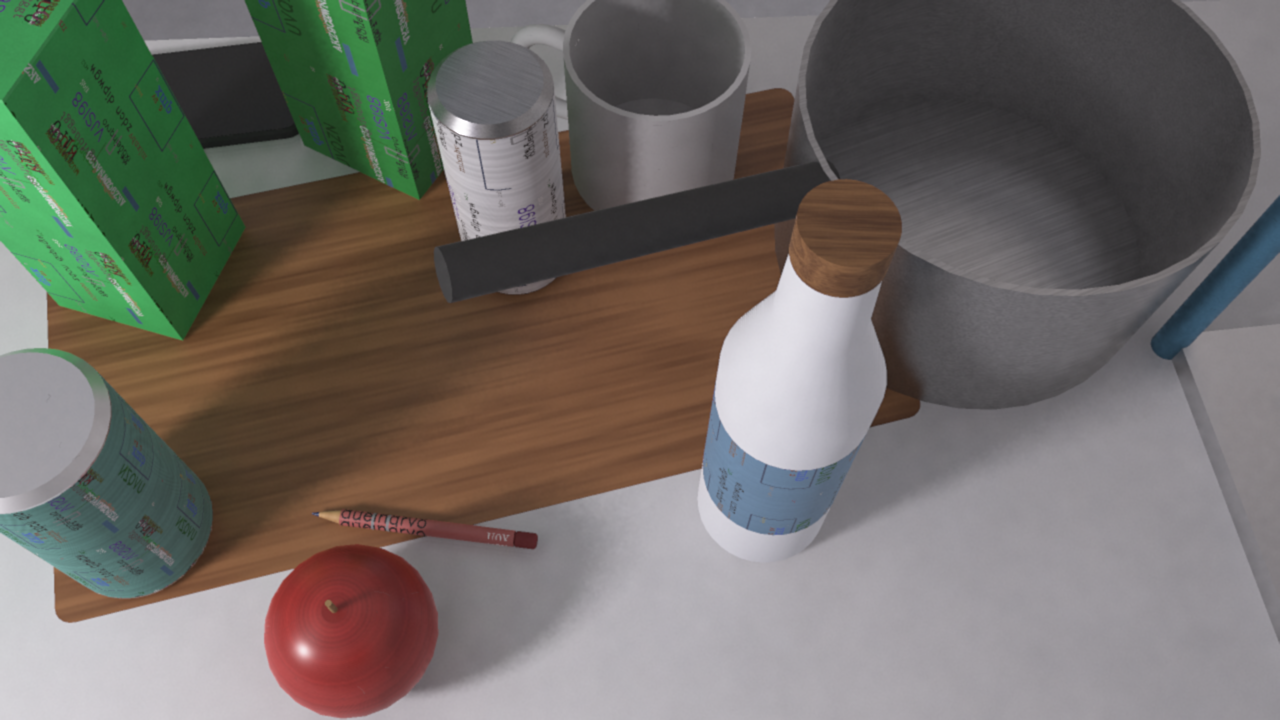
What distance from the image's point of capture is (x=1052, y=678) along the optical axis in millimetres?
485

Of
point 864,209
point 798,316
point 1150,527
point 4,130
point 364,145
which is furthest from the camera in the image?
point 364,145

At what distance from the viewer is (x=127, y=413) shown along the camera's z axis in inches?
16.85

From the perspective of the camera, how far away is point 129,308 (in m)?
0.54

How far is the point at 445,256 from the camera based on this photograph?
409 mm

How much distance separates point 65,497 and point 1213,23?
65.8 cm

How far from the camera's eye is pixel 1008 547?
51.2cm

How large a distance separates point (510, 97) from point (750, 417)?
174mm

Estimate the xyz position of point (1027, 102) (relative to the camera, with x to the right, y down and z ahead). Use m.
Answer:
(0.214, -0.142, 0.611)

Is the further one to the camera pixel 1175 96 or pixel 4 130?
pixel 1175 96

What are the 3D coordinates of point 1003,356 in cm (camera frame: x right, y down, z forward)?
(16.1, -0.2, 49.0)

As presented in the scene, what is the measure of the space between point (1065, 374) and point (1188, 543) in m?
0.10

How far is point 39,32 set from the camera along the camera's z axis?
41.0 cm

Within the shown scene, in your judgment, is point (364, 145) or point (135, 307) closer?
point (135, 307)

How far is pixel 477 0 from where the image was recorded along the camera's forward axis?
1.90 meters

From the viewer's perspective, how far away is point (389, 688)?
1.435 ft

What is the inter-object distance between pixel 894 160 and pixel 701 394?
0.583ft
